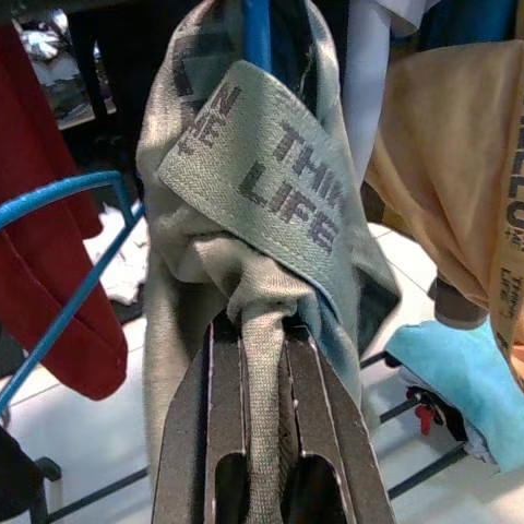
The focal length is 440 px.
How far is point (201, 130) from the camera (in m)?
0.10
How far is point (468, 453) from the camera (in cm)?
75.6
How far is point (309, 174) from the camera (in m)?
0.10
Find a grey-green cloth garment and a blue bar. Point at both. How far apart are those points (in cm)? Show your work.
Grey-green cloth garment: at (260, 237), depth ≈ 9.5 cm
Blue bar: at (262, 55), depth ≈ 10.1 cm
Offset in the image plane ≈ 4.2 cm
Depth offset = 10.1 − 9.5 = 0.6 cm
Straight-line distance = √(offset in the image plane² + depth offset²) = √(4.2² + 0.6²) = 4.2 cm
